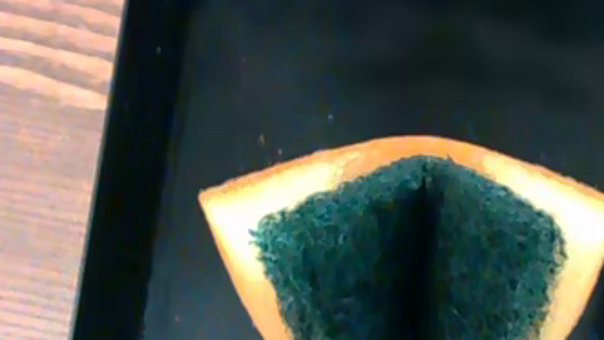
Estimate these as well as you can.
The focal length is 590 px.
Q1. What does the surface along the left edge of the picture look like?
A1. It is a light brown surface with a wood grain.

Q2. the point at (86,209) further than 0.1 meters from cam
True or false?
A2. true

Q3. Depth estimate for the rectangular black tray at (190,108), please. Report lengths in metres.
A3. 0.241

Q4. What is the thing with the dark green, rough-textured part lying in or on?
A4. It is lying in a black tray.

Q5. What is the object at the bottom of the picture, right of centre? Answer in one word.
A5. Sponge

